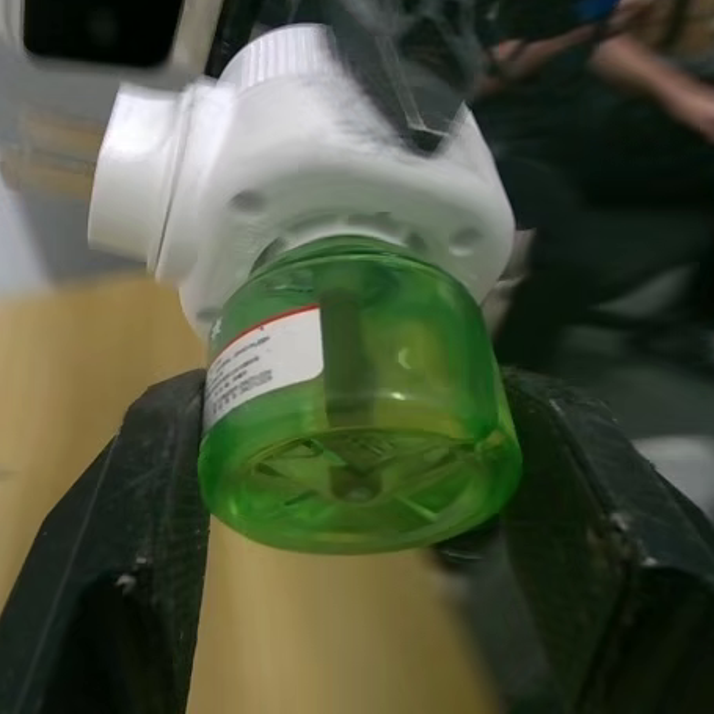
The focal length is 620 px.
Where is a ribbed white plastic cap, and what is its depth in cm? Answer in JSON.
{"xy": [146, 132], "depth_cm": 9.8}
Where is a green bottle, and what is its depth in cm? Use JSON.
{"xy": [358, 430], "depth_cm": 6.8}
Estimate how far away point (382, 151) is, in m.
0.088
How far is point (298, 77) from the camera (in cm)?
9.5
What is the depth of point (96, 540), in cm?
6.1
